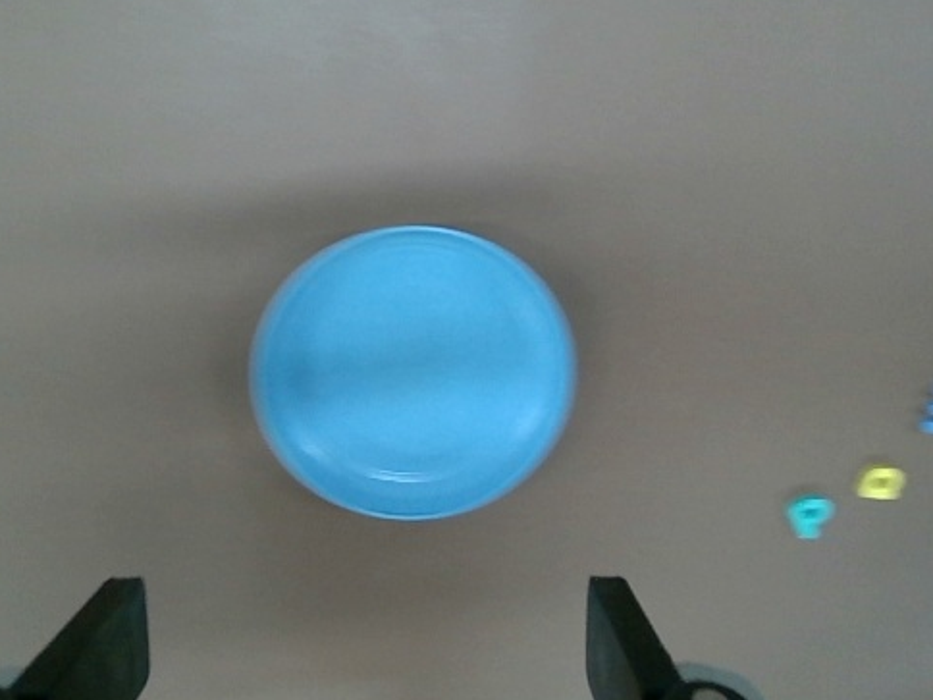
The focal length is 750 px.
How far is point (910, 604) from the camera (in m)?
0.578
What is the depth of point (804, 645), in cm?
58.2
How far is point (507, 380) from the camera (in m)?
0.491
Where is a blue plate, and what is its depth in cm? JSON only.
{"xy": [413, 351], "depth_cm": 48.4}
